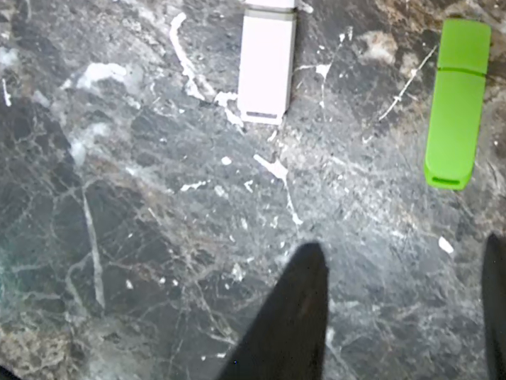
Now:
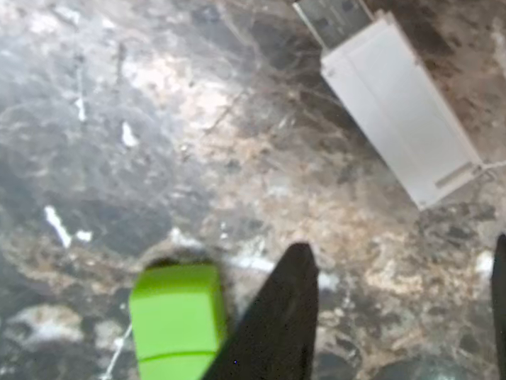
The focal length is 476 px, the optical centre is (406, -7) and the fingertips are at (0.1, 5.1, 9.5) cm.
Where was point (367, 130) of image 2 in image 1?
out of view
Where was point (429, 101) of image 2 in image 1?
out of view
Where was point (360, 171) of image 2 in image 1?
out of view
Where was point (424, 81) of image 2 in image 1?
out of view
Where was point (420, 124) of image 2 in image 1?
out of view
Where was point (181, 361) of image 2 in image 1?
[465, 76]
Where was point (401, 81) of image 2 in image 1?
out of view
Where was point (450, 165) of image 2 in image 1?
out of view
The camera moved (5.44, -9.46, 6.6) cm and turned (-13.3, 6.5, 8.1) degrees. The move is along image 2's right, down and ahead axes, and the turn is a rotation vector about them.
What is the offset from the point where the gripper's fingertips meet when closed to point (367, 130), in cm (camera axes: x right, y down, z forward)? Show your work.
In image 1: out of view, so can't triangulate
Depth ≈ 10.2 cm
Right of the camera ≈ -0.8 cm
Down from the camera ≈ 2.7 cm
Offset = (right, down, depth) - fingertips = (-0.8, 2.7, 10.2) - (0.1, 5.1, 9.5) = (-0.9, -2.4, 0.7) cm
Between the fingers? no
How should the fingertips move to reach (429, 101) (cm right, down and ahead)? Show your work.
In image 1: out of view, so can't triangulate
Depth ≈ 10.1 cm
Right of the camera ≈ 0.5 cm
Down from the camera ≈ 2.1 cm
Offset = (right, down, depth) - fingertips = (0.5, 2.1, 10.1) - (0.1, 5.1, 9.5) = (0.4, -3.0, 0.6) cm
Between the fingers? no
